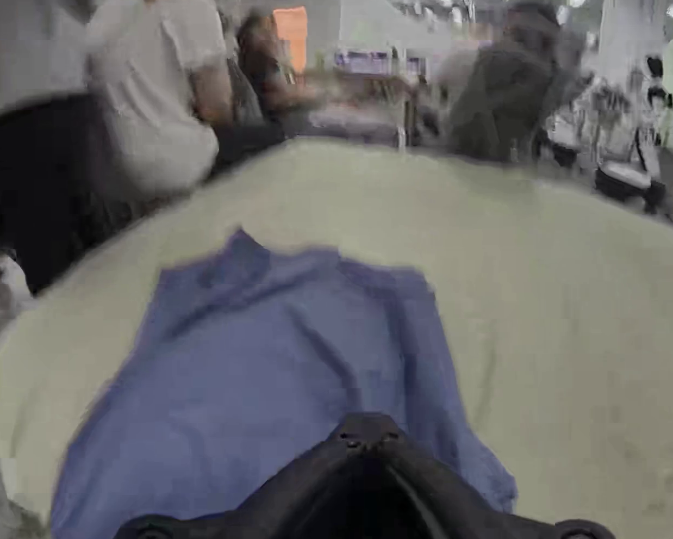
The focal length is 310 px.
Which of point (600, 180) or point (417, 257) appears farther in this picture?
point (600, 180)

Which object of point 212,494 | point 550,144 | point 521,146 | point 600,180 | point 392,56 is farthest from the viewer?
point 550,144

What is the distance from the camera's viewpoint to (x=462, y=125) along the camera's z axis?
104.0cm

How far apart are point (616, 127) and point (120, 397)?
4314 mm

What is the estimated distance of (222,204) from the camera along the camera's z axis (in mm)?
637

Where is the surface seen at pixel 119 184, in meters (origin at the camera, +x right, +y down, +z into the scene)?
(-0.564, -0.225, 0.664)

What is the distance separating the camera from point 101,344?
32.3 centimetres

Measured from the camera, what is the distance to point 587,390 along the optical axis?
25.1cm

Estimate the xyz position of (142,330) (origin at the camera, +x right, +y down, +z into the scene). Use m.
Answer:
(-0.245, 0.072, 0.336)

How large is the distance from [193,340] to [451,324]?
0.30m

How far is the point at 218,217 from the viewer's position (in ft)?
1.92

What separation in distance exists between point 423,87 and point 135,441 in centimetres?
134.5

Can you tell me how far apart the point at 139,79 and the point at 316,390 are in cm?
72.8

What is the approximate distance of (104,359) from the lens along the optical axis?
30.4 cm

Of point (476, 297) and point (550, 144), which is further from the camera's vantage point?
point (550, 144)

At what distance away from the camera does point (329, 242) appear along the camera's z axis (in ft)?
1.64

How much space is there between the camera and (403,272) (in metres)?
0.41

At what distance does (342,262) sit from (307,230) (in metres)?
0.12

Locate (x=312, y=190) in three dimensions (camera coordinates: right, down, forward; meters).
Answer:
(-0.056, -0.178, 0.681)

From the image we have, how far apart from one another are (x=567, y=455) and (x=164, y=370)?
0.42 meters

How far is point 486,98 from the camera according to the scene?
2.899ft

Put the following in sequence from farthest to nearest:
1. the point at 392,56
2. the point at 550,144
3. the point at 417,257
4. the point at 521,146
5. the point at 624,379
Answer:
1. the point at 550,144
2. the point at 392,56
3. the point at 521,146
4. the point at 417,257
5. the point at 624,379

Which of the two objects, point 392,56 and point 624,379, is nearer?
point 624,379
